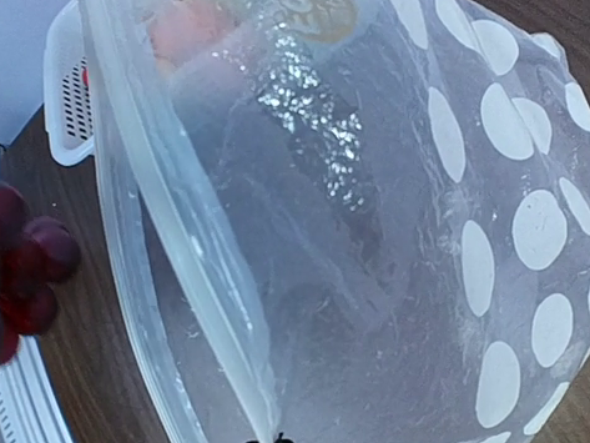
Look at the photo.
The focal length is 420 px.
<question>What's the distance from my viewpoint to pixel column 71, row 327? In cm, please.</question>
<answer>39.7 cm</answer>
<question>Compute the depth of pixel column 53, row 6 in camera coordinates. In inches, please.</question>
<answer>19.8 in</answer>
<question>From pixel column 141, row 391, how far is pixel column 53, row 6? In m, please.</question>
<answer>0.548 m</answer>
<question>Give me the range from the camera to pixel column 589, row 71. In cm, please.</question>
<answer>28.2 cm</answer>
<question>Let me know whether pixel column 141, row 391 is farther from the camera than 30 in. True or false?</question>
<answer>False</answer>
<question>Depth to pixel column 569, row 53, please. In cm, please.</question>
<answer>29.3 cm</answer>
